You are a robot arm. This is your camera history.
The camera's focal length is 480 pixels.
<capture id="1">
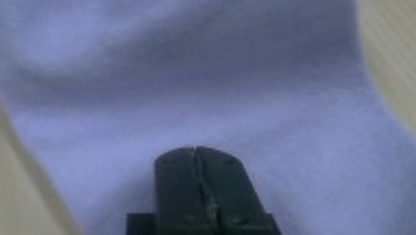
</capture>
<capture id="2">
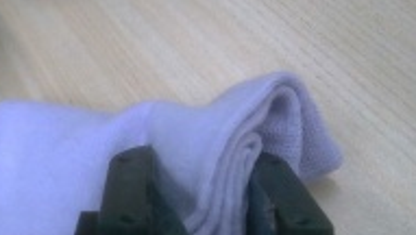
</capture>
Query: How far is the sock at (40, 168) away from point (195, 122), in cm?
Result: 3.4
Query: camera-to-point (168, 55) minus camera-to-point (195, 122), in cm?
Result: 5.3
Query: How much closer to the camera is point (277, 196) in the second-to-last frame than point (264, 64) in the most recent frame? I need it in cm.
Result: 3.2
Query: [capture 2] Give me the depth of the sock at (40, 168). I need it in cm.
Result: 9.5
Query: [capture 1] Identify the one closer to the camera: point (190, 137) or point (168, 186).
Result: point (168, 186)
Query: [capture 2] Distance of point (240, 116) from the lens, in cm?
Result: 8.7
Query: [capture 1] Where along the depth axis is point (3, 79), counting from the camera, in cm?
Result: 11.8
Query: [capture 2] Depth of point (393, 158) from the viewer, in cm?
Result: 12.0
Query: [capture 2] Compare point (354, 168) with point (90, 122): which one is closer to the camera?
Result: point (90, 122)
